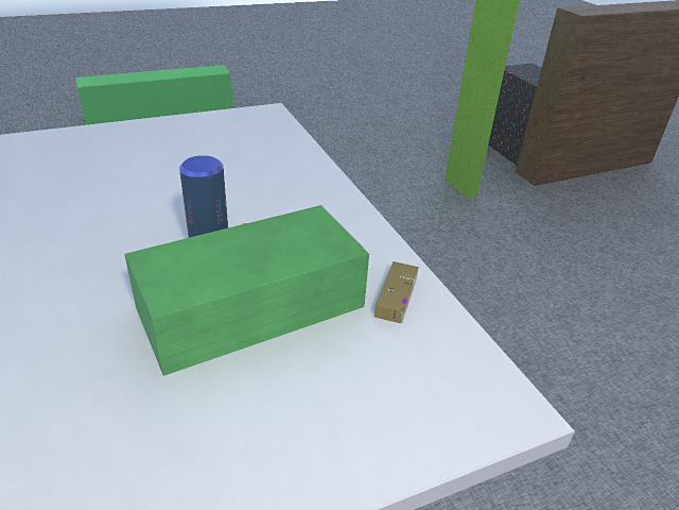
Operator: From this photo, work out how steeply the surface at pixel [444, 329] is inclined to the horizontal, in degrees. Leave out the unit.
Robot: 0
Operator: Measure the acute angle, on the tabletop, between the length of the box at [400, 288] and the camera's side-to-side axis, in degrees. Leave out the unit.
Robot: 73
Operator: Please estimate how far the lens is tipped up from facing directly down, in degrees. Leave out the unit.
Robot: 54
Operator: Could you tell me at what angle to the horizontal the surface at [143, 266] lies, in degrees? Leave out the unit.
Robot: 0
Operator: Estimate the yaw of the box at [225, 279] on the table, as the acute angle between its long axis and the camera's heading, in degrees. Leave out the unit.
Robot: 59
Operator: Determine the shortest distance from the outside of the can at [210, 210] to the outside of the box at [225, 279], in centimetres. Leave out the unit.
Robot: 5
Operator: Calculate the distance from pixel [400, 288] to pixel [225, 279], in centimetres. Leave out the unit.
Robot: 22
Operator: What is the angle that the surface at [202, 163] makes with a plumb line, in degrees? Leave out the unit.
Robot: 90
